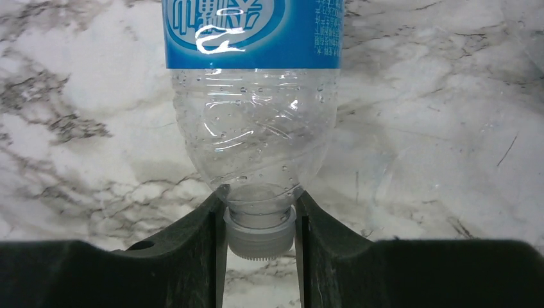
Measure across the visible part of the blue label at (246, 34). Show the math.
Actual size ~ 5.5 cm
Endpoints: (164, 34), (342, 34)
Size in pixels = 342 - 164 = 178 px
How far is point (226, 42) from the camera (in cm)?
7.6
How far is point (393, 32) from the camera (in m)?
0.152
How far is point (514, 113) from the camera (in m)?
0.146
